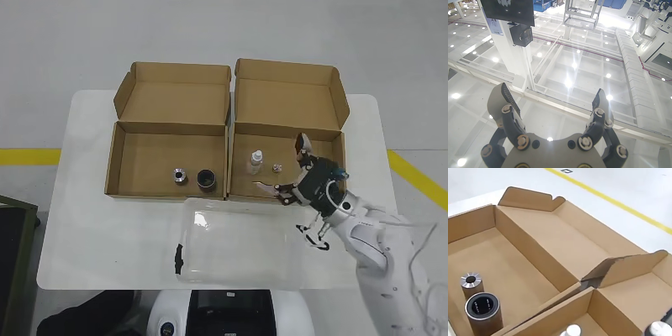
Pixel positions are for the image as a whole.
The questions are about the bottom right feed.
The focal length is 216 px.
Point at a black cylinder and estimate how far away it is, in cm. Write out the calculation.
Location: (483, 315)
Edges: (468, 320), (500, 309)
Span in the image = sqrt((500 - 468)^2 + (320 - 309)^2) = 34 px
True span ≈ 4.7 cm
Distance = focal length * true span / span in the image = 216 * 4.7 / 34 = 29.9 cm
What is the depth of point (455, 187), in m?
1.977
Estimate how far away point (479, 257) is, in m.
0.490
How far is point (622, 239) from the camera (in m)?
0.549
